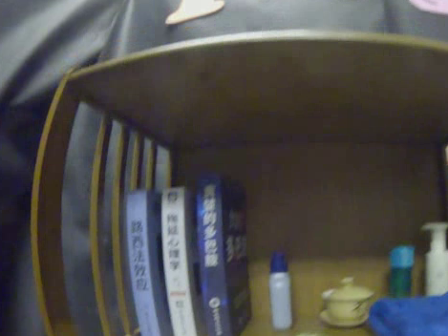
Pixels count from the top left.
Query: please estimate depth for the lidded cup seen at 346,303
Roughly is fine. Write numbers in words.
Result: Thirty-eight centimetres.
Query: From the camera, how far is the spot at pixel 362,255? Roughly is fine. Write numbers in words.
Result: Fifty centimetres.
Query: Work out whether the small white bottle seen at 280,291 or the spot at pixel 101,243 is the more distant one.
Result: The small white bottle seen at 280,291.
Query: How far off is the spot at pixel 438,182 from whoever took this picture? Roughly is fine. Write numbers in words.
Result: Fifty centimetres.
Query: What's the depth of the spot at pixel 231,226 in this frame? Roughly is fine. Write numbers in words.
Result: Forty-six centimetres.
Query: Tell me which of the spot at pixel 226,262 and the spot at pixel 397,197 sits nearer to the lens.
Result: The spot at pixel 226,262.
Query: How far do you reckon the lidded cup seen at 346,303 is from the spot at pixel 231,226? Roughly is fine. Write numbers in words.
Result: Twenty-two centimetres.
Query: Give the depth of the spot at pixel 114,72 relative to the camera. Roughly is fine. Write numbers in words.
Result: Thirty-three centimetres.
